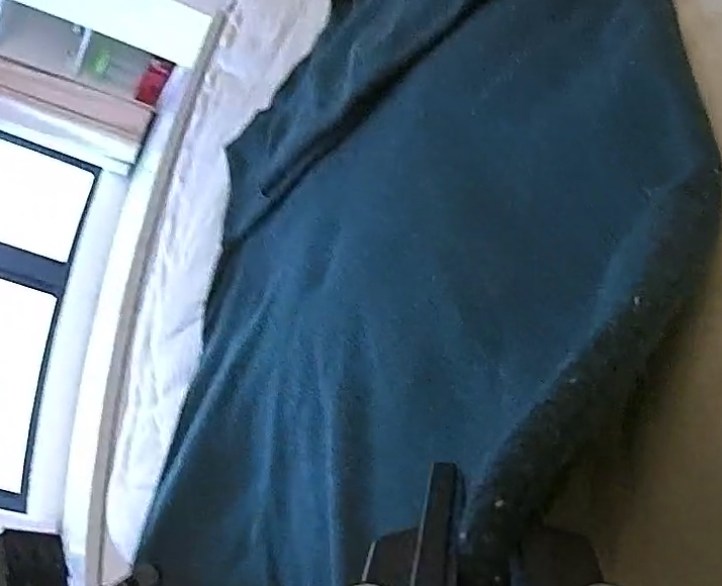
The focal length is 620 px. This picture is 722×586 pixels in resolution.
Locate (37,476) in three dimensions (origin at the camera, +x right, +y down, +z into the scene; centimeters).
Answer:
(-133.5, 70.1, 219.2)

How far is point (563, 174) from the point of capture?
220 mm

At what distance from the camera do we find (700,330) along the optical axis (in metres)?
0.15

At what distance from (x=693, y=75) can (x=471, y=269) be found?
0.12 m

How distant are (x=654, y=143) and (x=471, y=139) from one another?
4.43 inches

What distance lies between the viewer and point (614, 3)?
8.66 inches

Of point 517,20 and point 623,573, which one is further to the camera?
point 517,20

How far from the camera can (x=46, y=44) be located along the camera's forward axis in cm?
241.0

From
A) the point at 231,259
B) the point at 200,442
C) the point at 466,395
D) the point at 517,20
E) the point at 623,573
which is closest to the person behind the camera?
the point at 623,573

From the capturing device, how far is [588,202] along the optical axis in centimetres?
20.4

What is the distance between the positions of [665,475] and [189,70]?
8.053ft

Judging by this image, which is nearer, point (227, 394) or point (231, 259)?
point (227, 394)

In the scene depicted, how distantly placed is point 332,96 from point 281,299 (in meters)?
0.16

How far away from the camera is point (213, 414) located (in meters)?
0.44

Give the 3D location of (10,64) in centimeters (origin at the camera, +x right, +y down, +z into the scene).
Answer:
(-161.1, -100.9, 233.1)

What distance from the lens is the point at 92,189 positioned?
271.2 cm

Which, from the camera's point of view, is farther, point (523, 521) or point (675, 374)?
point (675, 374)

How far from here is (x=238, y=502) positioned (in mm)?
385

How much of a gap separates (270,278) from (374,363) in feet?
0.62

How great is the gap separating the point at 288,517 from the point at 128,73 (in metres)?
2.68

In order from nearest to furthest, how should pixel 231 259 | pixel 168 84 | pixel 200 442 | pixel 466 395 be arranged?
pixel 466 395 → pixel 200 442 → pixel 231 259 → pixel 168 84

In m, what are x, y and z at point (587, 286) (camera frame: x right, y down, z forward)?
(0.073, -0.002, 0.193)

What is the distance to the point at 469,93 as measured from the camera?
0.30 metres
